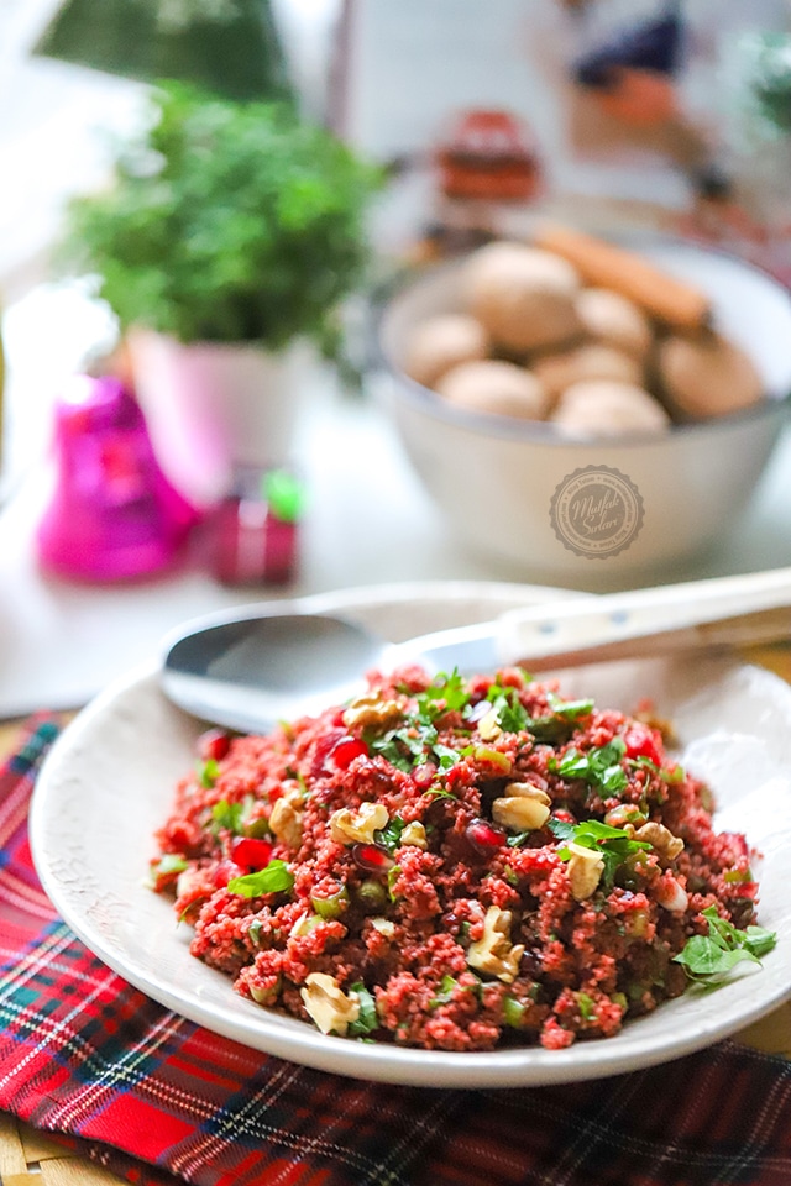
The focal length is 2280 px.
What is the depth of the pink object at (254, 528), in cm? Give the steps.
Edge pixels: (254, 468), (254, 588)
True size ≈ 4.8 cm
Size in pixels = 588 − 468 = 120 px
Distance from the camera = focal length × true size ÷ size in pixels = 2280 × 4.8 ÷ 120 = 91.2 cm
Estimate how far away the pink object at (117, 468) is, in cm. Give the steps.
Edge pixels: (109, 376), (109, 585)
True size ≈ 8.4 cm
Size in pixels = 585 − 376 = 209 px
Distance from the camera = focal length × true size ÷ size in pixels = 2280 × 8.4 ÷ 209 = 91.6 cm
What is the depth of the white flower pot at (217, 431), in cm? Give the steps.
Edge pixels: (129, 362), (307, 362)
True size ≈ 7.4 cm
Size in pixels = 307 − 129 = 178 px
Distance from the camera = focal length × true size ÷ size in pixels = 2280 × 7.4 ÷ 178 = 94.8 cm
